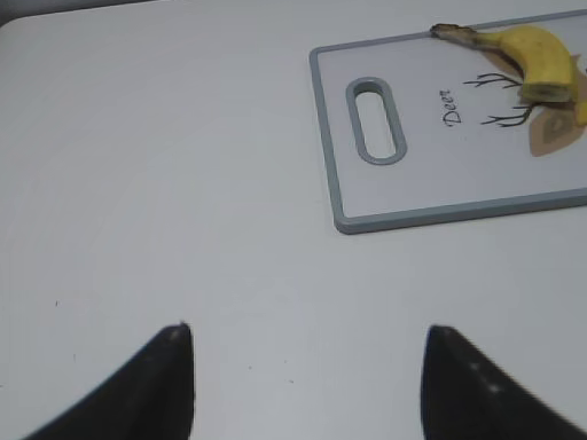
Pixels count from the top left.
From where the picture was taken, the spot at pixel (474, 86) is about 0.49 metres away.
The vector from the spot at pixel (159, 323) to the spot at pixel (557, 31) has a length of 0.44 metres.
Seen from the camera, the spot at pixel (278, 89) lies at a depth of 0.53 metres.
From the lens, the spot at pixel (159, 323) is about 0.39 metres away.
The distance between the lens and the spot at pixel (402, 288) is 0.38 metres.
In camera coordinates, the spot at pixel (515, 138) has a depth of 0.45 metres.
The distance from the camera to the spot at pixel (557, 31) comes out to 0.52 metres.
